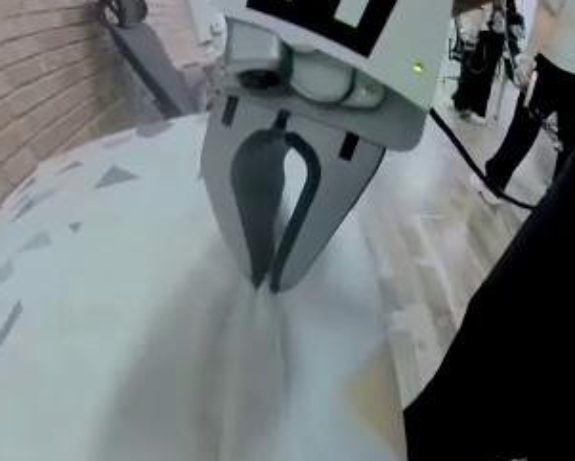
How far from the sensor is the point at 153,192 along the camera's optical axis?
34.2 centimetres

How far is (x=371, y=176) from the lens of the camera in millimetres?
155

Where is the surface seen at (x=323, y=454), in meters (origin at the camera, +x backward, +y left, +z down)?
(-0.117, -0.025, 0.106)

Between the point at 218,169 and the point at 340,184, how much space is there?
68 mm

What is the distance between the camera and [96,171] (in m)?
0.44

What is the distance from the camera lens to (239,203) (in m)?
0.18

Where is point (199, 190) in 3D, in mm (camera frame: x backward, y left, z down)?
(-331, 98, -49)

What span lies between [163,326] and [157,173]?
0.891ft

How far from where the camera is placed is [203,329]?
17.8 centimetres

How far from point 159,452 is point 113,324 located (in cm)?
11.0

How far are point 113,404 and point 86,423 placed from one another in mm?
22

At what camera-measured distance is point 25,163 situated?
50.6 centimetres

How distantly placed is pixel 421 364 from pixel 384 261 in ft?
1.64

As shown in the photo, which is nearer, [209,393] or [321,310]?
[209,393]

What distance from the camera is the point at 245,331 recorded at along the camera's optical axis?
0.18m

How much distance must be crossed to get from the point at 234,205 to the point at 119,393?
0.14 metres

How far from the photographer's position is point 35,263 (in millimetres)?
255

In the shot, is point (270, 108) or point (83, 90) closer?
point (270, 108)

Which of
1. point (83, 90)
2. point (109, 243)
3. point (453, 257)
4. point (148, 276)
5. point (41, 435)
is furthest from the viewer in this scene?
point (453, 257)

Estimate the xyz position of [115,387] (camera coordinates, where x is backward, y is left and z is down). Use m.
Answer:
(-0.140, 0.107, 0.095)

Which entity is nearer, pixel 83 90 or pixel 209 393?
pixel 209 393

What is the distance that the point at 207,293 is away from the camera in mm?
204

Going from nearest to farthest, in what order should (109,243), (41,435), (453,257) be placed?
(41,435), (109,243), (453,257)
